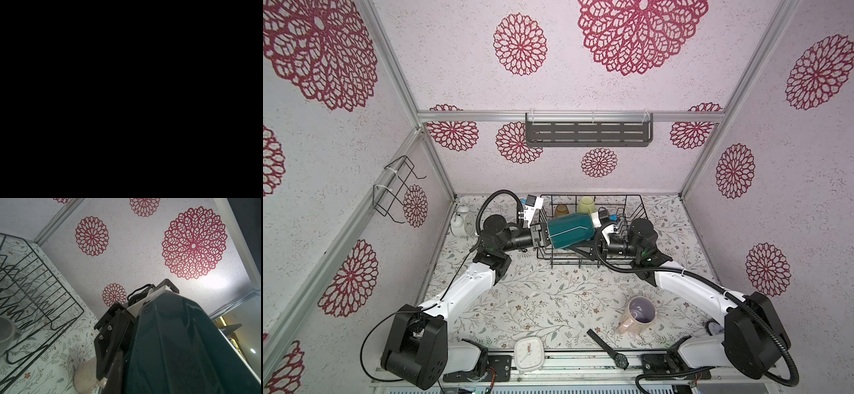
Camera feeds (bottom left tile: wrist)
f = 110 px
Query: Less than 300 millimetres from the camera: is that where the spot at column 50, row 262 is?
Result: Nope.
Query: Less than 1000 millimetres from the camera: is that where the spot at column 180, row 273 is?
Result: Yep.
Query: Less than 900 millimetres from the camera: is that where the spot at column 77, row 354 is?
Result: Yep.
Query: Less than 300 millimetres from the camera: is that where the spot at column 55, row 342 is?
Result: Nope.
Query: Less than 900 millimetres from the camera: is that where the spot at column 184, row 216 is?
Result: Yep.
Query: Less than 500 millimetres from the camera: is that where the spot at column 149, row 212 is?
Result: Nope.
